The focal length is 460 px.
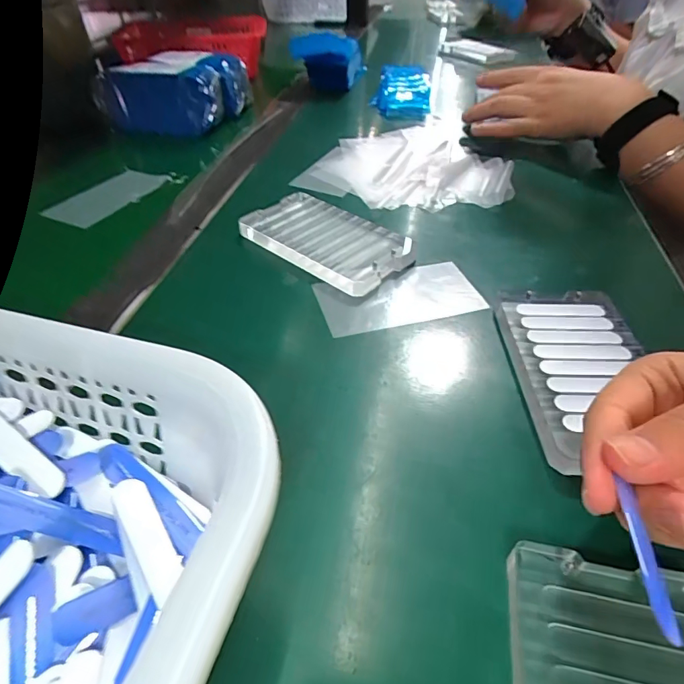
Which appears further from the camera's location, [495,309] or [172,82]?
[172,82]

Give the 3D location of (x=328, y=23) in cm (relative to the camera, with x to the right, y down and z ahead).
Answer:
(-3.0, -69.4, 100.8)

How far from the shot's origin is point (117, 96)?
50.6 cm

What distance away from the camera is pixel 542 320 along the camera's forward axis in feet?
0.888

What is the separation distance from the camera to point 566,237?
493 millimetres

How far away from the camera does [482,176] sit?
0.439 meters

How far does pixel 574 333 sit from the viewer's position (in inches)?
10.33

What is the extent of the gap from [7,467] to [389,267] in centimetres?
24.4

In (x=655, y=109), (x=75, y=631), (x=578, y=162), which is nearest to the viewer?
(x=75, y=631)

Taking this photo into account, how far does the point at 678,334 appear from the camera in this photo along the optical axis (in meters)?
0.545

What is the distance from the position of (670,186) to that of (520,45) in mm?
499

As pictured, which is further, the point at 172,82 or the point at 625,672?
the point at 172,82

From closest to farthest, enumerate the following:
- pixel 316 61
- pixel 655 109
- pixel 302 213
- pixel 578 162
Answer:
pixel 302 213 < pixel 655 109 < pixel 578 162 < pixel 316 61

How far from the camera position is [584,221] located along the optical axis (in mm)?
472

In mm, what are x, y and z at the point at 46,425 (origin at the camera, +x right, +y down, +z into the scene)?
(-104, 29, 163)

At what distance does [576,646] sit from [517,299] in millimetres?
191

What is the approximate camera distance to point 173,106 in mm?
512

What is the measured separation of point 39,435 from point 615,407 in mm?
202

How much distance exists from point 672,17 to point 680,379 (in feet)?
1.773

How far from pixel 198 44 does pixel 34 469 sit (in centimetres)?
72.3

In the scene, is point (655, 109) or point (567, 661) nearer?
point (567, 661)

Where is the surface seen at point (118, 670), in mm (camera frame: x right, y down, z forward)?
(-60, 88, 125)

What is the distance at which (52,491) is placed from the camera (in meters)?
0.145
